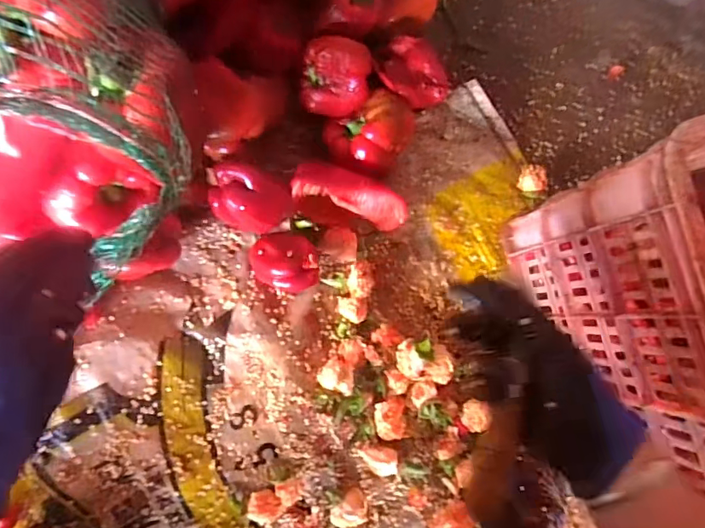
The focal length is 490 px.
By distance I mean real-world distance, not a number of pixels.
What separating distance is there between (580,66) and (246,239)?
50.7 cm

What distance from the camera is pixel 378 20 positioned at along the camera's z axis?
577 millimetres

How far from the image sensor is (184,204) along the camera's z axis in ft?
1.82

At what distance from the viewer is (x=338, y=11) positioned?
0.55m

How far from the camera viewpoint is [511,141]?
63.2 centimetres

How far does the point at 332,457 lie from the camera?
55.0 centimetres

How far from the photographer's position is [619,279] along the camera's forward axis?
17.04 inches

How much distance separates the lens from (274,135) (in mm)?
584

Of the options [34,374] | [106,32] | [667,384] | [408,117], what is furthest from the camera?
[408,117]

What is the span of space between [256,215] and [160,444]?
0.880ft

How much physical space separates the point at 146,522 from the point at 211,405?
135mm

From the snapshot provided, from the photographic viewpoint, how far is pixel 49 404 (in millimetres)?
270

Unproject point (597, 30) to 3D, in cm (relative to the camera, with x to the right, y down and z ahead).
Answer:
(33.5, -32.0, 67.3)

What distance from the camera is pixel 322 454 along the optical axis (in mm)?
550

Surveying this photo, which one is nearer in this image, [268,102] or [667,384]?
[667,384]

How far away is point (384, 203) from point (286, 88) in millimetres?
179

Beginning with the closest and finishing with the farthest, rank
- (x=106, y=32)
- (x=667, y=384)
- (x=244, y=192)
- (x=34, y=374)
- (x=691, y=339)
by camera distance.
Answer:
(x=34, y=374) < (x=106, y=32) < (x=691, y=339) < (x=667, y=384) < (x=244, y=192)

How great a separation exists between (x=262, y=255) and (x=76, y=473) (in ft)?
0.97

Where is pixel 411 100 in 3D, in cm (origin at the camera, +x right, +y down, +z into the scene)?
(6.8, -18.9, 57.1)

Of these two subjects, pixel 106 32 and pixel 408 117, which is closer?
pixel 106 32

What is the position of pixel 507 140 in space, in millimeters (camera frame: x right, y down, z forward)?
(199, -159, 632)

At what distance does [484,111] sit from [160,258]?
0.43m

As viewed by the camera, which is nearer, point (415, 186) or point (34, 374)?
point (34, 374)
